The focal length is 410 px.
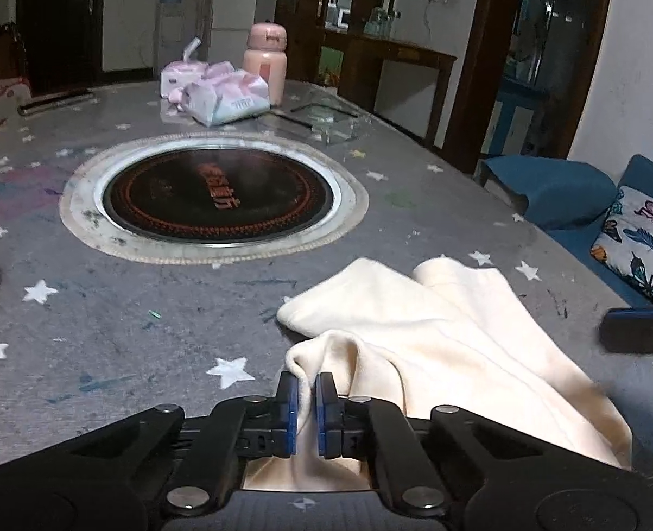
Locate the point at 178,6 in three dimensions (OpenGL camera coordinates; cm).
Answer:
(-157.2, 286.7, -354.3)

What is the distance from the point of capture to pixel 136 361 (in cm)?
19.9

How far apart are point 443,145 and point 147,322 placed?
2.525 meters

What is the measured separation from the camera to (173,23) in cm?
362.8

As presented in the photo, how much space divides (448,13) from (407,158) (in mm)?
2242

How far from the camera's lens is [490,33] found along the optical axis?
198.3 centimetres

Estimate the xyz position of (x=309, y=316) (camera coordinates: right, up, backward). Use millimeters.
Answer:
(-10, -30, -233)

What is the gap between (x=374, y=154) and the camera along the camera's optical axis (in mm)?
536

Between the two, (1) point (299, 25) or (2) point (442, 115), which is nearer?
(2) point (442, 115)

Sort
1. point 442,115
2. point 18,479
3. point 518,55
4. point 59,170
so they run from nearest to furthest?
point 18,479
point 59,170
point 442,115
point 518,55

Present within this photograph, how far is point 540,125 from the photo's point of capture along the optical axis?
9.721ft

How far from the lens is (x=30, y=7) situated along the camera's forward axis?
105.17 inches

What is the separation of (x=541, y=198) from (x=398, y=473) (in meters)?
1.202

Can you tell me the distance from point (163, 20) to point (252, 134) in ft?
13.997

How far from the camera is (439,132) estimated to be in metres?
2.463

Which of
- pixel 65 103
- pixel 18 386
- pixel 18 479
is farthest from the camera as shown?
pixel 65 103

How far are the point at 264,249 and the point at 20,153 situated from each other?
1.327 ft

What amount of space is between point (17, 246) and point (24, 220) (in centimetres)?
4.7

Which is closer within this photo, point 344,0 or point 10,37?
point 10,37

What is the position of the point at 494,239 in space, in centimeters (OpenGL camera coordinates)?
(17.4, 2.8, -39.1)

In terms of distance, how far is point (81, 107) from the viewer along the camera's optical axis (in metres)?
0.603

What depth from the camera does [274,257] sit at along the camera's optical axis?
302 mm

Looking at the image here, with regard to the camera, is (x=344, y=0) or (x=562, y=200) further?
(x=344, y=0)
